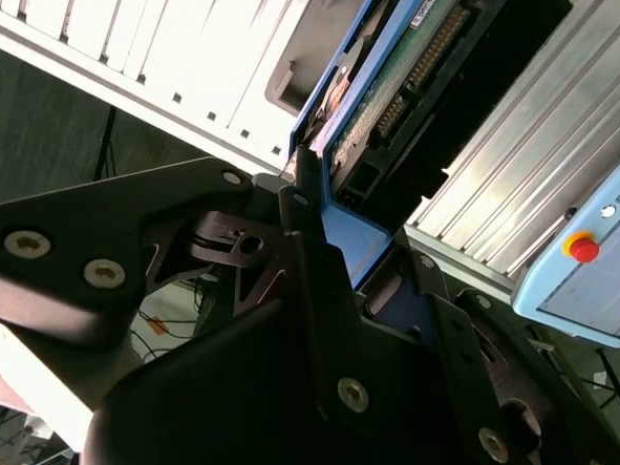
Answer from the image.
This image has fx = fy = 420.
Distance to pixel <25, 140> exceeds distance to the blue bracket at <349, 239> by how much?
118.5 centimetres.

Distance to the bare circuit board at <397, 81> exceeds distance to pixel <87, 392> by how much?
5.7 centimetres.

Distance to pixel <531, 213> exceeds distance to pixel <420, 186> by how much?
38.9 centimetres.

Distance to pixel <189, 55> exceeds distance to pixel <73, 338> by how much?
35.0 centimetres.

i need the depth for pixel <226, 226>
10.6 centimetres.

